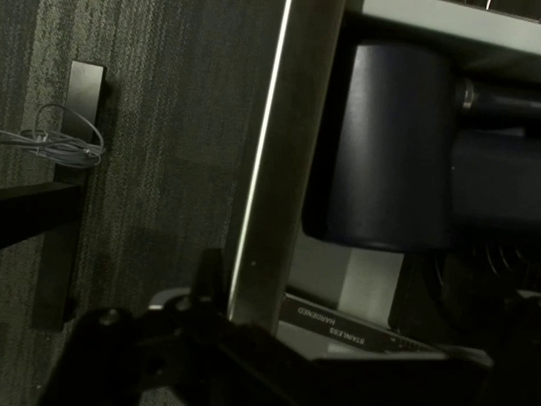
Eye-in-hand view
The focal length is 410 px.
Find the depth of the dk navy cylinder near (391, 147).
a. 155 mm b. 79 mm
a.

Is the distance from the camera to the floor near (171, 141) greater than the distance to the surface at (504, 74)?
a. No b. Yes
b.

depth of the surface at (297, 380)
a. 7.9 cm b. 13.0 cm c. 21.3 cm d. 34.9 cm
a.

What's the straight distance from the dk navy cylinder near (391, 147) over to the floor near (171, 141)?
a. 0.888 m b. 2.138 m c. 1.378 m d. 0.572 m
a.

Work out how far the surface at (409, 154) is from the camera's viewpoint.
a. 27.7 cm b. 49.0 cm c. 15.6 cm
c.

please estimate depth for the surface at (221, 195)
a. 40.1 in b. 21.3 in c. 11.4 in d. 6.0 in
a.

